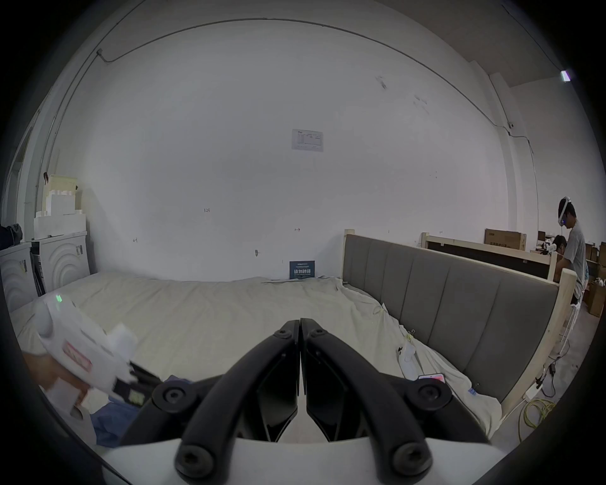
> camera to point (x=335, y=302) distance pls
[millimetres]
769 millimetres
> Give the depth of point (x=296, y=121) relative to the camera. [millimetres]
1085 millimetres
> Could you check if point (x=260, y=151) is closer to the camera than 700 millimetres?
no
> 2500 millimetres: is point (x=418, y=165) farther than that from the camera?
no
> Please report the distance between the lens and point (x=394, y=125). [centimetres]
122.2 centimetres
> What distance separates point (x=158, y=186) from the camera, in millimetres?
959 millimetres
